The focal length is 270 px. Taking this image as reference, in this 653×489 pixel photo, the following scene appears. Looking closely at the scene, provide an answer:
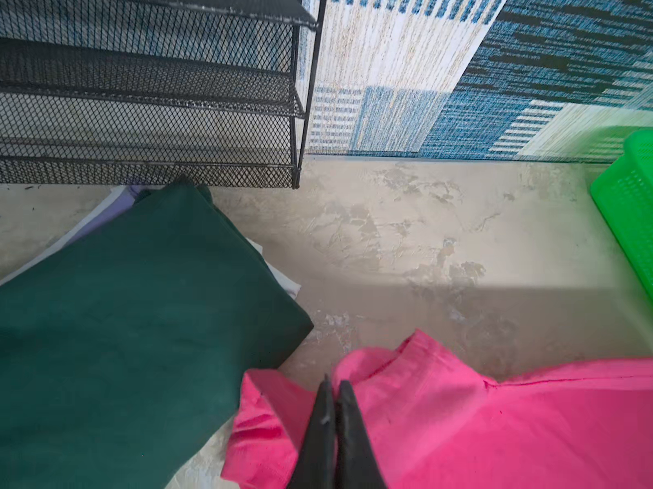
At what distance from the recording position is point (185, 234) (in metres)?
0.28

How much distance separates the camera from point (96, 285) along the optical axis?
251mm

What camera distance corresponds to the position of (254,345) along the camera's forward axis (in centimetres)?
26.4

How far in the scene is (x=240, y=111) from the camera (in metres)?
0.34

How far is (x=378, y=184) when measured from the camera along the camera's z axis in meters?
0.43

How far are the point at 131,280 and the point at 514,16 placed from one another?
0.49 m

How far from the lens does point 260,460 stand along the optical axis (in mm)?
252

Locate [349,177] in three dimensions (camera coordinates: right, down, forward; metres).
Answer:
(0.036, -0.099, 0.425)

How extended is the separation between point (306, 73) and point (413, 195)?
22.7cm

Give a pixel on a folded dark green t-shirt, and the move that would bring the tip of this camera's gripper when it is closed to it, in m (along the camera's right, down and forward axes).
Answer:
(105,338), offset (-0.190, 0.027, 0.146)

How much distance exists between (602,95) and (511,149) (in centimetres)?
13.5

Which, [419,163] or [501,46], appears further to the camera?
[419,163]

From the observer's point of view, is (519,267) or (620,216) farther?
(620,216)

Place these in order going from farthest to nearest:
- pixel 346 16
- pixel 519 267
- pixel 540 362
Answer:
1. pixel 519 267
2. pixel 540 362
3. pixel 346 16

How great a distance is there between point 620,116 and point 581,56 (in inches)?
7.83

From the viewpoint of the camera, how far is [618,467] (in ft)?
0.99

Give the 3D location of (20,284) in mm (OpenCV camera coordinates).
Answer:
(-258, 31, 240)

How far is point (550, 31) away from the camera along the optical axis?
32.0 cm
